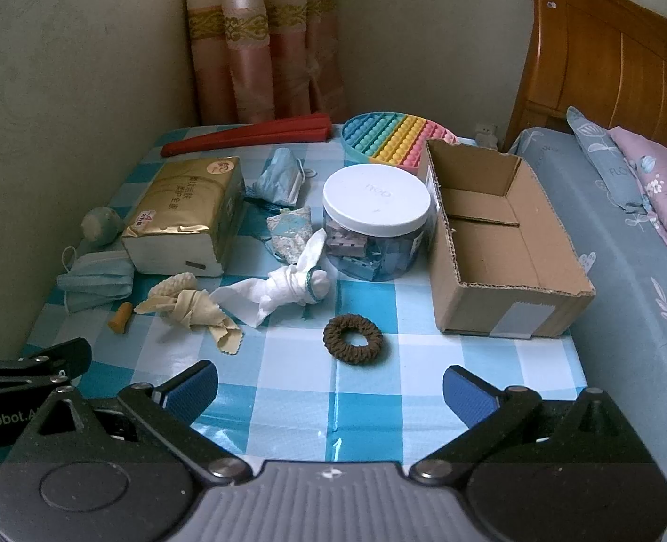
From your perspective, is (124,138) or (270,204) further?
(124,138)

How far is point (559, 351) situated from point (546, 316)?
5.1 cm

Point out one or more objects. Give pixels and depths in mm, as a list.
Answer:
- table (367, 386): 254 mm

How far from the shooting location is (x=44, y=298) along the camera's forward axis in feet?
0.973

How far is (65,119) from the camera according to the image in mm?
297

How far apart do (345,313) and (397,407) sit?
0.094 metres

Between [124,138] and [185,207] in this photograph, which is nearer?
[185,207]

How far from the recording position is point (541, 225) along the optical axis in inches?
12.91

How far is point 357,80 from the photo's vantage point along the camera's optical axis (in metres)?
1.084

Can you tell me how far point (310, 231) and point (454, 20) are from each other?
3.423ft

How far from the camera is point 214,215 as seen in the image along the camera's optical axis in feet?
0.974

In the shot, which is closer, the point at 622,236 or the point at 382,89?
the point at 622,236

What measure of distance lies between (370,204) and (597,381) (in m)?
0.628

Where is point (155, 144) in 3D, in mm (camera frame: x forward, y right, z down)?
(526, -309, -222)

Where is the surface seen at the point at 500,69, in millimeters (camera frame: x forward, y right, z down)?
(973, 578, -708)

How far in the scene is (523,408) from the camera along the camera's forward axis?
3.17 inches

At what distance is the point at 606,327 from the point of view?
545 millimetres

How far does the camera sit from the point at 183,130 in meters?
0.555
